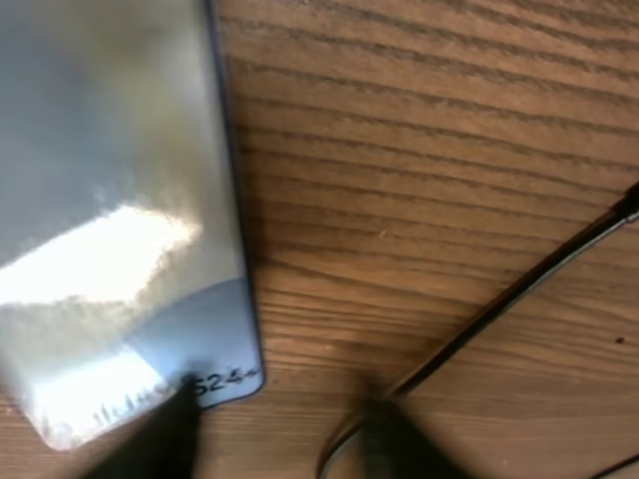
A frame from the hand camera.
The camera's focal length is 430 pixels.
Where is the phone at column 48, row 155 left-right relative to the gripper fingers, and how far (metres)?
0.050 m to the left
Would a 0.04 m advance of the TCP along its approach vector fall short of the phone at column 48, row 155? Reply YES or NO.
NO
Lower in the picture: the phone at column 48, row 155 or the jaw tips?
the jaw tips
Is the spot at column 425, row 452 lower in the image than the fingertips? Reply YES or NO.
YES
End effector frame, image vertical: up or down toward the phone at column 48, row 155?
up
